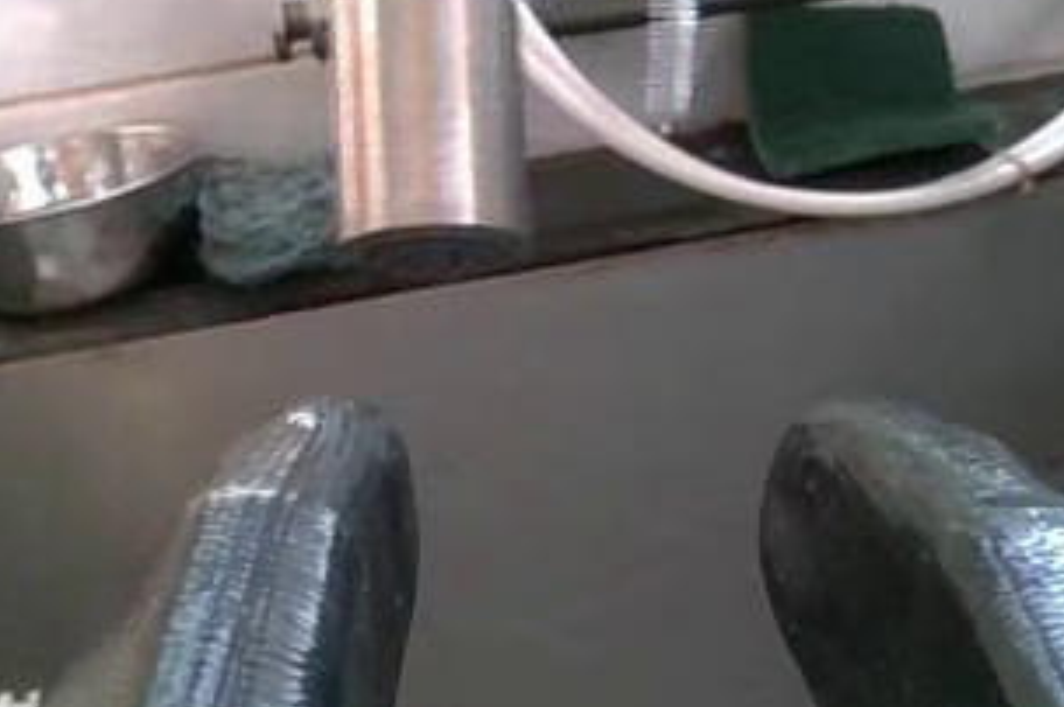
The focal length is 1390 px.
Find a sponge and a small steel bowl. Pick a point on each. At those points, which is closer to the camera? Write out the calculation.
Sponge: at (855, 85), depth: about 42.3 cm
Small steel bowl: at (54, 225), depth: about 37.9 cm
Depths: 37.9 < 42.3
Answer: small steel bowl
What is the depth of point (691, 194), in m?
0.408
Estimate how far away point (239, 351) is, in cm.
38.7
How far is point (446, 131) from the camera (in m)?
0.165
